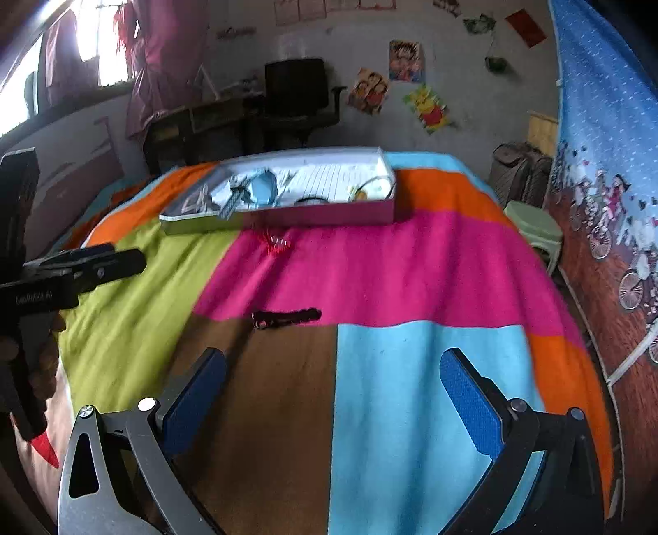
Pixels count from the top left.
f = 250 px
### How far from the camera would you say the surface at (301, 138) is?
158 cm

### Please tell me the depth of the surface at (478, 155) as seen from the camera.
171 cm

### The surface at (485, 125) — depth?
152 cm

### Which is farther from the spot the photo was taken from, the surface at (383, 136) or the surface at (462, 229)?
the surface at (383, 136)

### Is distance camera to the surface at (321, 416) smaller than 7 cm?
no

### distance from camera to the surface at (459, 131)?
163 cm

